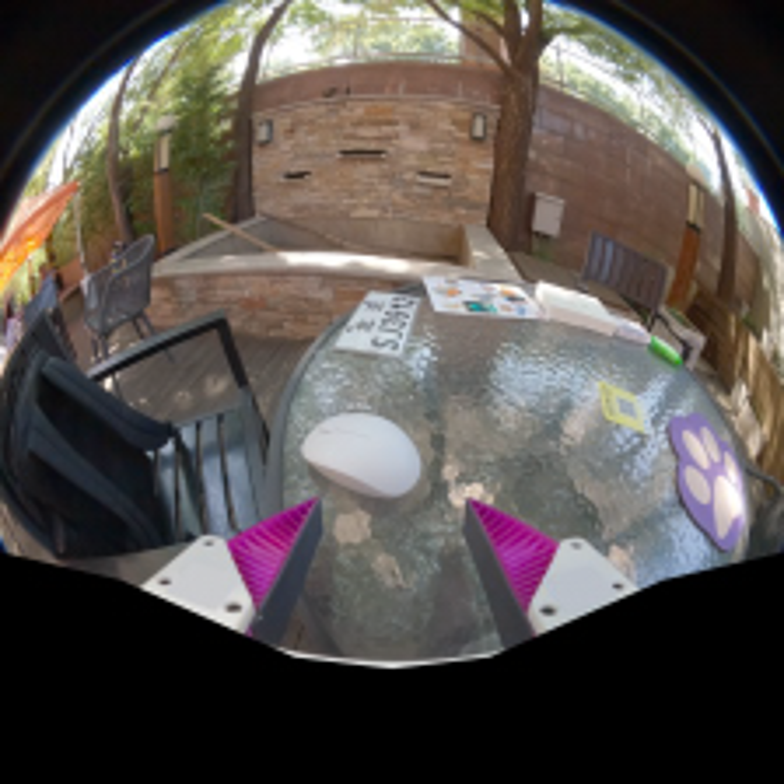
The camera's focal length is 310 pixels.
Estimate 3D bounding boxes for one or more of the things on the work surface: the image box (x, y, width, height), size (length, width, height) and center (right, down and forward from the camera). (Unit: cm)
- white computer mouse: [301, 413, 119, 84], [9.0, 5.5, 3.5], [-2.3, 5.1, 23.2] cm

